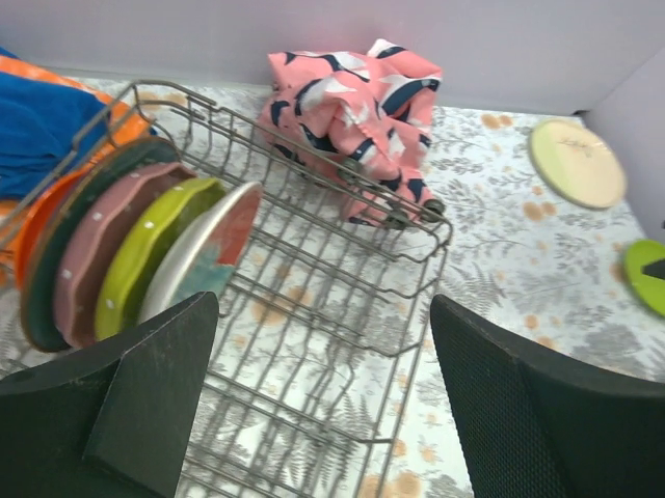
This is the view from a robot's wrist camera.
- From this vantage point, how far off is the point at (265, 379)? (in cm) Tell me briefly.
- The point at (265, 379) sits about 46.3 cm away.
- From this vantage point, how far off is the point at (559, 54)? (in cm) Tell me briefly.
- The point at (559, 54) sits about 72.0 cm away.
- From this vantage point, how far off is the point at (223, 306)? (in cm) Tell me briefly.
- The point at (223, 306) sits about 48.6 cm away.
- From this vantage point, how far off is the point at (528, 146)? (in cm) Tell me briefly.
- The point at (528, 146) sits about 78.0 cm away.
- From this vantage point, how far off is the point at (157, 302)? (in cm) Tell me briefly.
- The point at (157, 302) sits about 28.6 cm away.
- From this vantage point, how far off is the point at (408, 190)? (in cm) Tell me briefly.
- The point at (408, 190) sits about 61.9 cm away.
